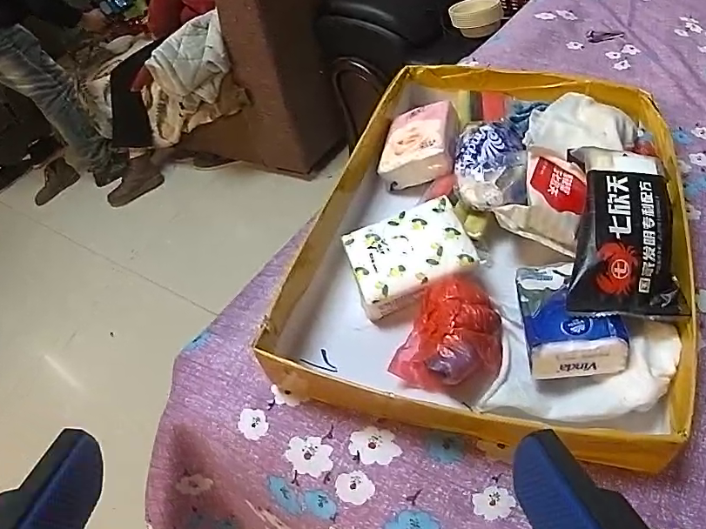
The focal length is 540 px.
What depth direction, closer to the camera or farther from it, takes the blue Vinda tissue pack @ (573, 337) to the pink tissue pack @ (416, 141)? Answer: farther
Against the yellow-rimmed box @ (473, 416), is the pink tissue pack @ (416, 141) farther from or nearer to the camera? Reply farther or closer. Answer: farther
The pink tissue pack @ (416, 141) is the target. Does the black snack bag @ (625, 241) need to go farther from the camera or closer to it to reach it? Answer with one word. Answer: farther
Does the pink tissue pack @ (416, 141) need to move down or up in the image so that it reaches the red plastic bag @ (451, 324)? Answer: down
